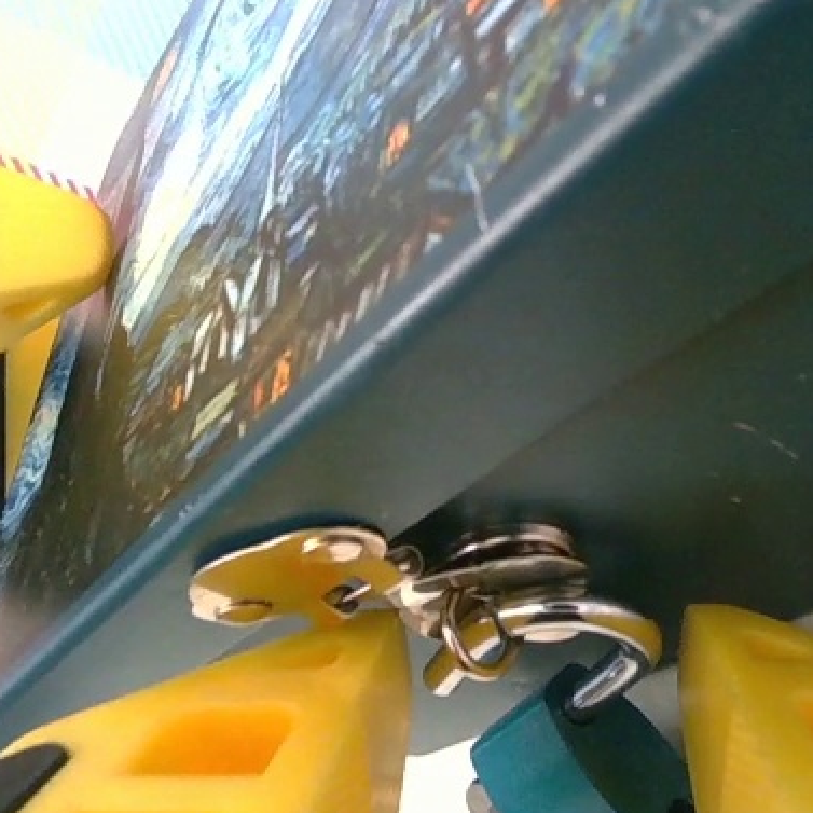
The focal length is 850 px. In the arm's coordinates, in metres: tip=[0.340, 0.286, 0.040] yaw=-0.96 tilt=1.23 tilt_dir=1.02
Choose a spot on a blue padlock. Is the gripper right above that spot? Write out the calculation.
Blue padlock: at (581, 770)
Spot straight below the gripper: (544, 650)
Error right in the image: about -0.005 m, after correcting for the viewing angle (in raw pixels, the point is right of the landing spot)
Error up in the image: about -0.011 m
Image right, in the arm's axes = (cos(yaw), sin(yaw)) = (cos(-0.96), sin(-0.96)) = (0.574, -0.819)
Image up, in the arm's axes = (-sin(yaw), cos(yaw)) = (0.819, 0.574)
Move = error right * image right + error up * image up = -0.005 * (0.574, -0.819) + (-0.011) * (0.819, 0.574) = (-0.012, -0.002) m
New position = tip + move = (0.340, 0.286) + (-0.012, -0.002) = (0.328, 0.284) m
Length of the move = sqrt((-0.012)^2 + (-0.002)^2) = 0.012 m
Lined up (within 0.02 m)? 0.012 < 0.02, so yes
